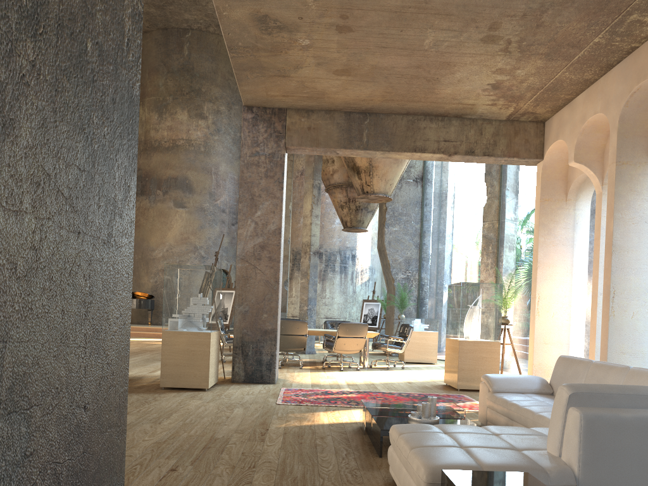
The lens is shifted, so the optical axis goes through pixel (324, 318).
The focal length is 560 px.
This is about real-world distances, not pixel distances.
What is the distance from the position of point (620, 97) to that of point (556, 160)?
191 centimetres

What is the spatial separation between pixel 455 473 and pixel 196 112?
837 inches

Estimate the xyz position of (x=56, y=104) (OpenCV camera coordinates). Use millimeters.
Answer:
(-387, -309, 803)

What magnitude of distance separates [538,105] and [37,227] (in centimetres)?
771

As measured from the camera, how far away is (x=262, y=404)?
19.9 feet

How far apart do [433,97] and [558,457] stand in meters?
5.71

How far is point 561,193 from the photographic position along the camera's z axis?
26.0ft

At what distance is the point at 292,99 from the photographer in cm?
742

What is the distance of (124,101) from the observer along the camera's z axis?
1.09 m

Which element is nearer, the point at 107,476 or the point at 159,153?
the point at 107,476

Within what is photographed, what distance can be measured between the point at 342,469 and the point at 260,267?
457cm

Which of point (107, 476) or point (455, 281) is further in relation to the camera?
point (455, 281)

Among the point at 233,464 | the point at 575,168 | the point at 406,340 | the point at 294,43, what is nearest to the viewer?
the point at 233,464

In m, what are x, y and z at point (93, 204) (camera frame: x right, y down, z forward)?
(-0.40, -0.20, 0.96)

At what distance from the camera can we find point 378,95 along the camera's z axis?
7.17 metres

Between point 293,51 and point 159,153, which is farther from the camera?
point 159,153

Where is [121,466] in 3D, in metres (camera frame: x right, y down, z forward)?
(-0.43, 0.31, 1.17)

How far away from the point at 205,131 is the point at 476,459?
20827 millimetres

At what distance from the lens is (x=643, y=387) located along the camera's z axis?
2.65 meters

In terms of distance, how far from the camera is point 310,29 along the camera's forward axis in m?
5.57

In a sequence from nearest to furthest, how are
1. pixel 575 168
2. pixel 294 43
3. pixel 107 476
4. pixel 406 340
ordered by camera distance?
1. pixel 107 476
2. pixel 294 43
3. pixel 575 168
4. pixel 406 340

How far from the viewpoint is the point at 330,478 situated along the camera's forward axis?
3.41 meters

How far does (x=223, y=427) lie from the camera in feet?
15.6
